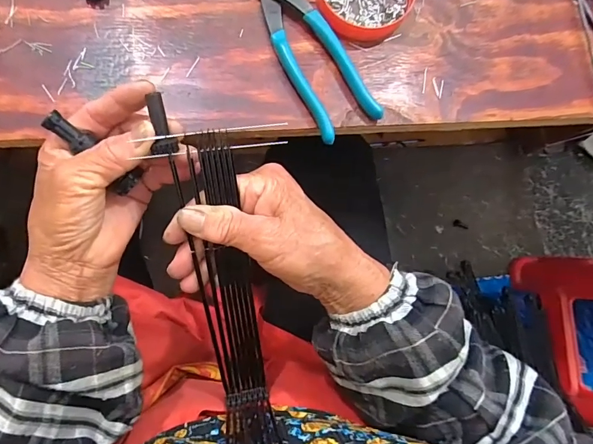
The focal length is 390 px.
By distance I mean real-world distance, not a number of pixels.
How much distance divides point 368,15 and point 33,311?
0.338 m

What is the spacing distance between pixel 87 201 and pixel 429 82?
28.2 cm

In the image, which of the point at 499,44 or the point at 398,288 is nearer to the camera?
the point at 398,288

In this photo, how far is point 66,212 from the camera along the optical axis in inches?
8.55

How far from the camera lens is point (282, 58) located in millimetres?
312

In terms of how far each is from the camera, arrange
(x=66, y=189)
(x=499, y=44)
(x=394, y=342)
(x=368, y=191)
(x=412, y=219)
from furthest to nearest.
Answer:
(x=412, y=219) > (x=368, y=191) > (x=499, y=44) > (x=394, y=342) > (x=66, y=189)

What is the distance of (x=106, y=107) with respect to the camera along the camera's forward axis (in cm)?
23.5

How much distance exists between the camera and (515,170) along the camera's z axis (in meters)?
1.191

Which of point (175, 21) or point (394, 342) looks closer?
point (394, 342)

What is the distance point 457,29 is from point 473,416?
0.303 m

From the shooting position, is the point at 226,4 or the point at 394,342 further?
the point at 226,4

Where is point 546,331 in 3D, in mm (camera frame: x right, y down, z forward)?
(593, 262, 995)

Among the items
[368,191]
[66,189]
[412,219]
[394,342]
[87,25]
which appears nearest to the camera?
[66,189]

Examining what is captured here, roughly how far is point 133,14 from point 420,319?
0.320m

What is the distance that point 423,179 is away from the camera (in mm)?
1150

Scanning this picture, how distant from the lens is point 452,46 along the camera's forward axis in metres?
0.344

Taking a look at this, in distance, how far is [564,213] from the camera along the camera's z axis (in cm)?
122.6

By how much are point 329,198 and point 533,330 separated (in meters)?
0.757

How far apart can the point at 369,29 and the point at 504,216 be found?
41.17 inches

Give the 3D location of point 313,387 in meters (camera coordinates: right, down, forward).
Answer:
(0.014, 0.151, 0.357)

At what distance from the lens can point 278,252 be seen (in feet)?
0.762

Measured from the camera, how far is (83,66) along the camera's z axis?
0.294 metres

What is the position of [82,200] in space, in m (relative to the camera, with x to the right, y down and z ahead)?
(-0.129, -0.013, 0.220)
